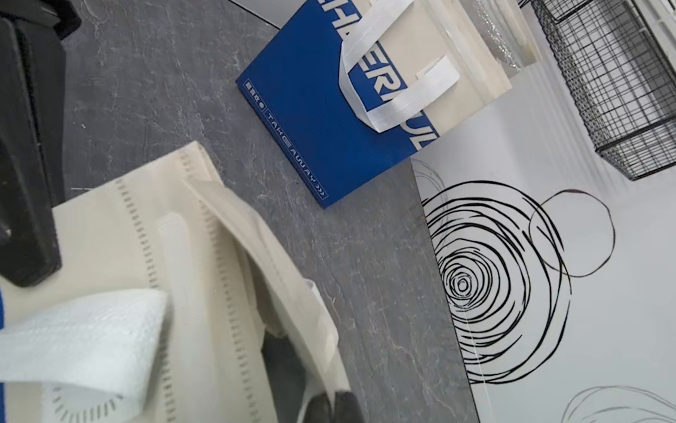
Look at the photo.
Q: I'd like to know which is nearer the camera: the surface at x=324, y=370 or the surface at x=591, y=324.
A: The surface at x=324, y=370
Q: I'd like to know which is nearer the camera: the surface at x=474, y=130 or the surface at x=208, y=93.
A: The surface at x=208, y=93
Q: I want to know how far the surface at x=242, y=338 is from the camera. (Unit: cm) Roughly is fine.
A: 12 cm
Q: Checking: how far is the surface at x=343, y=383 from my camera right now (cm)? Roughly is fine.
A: 10 cm
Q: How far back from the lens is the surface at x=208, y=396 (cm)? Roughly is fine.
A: 11 cm
